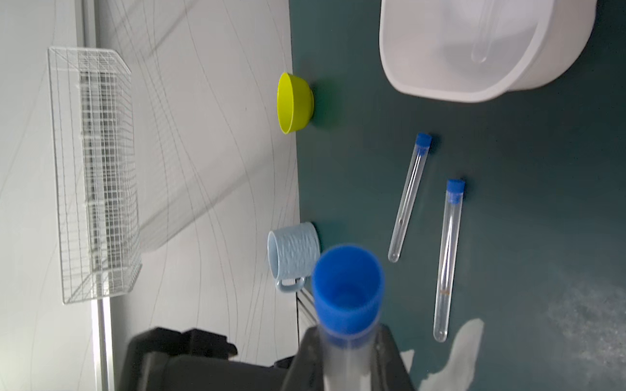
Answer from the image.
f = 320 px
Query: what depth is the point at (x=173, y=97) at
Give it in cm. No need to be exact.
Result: Approximately 69 centimeters
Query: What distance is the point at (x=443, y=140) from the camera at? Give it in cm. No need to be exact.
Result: Approximately 31 centimeters
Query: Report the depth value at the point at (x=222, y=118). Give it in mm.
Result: Approximately 723 millimeters
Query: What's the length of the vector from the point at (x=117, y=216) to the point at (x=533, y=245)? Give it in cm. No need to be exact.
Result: Approximately 68 centimeters
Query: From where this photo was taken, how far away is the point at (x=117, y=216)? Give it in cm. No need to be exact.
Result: Approximately 66 centimeters
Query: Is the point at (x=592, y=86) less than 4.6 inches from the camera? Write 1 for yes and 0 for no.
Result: 0
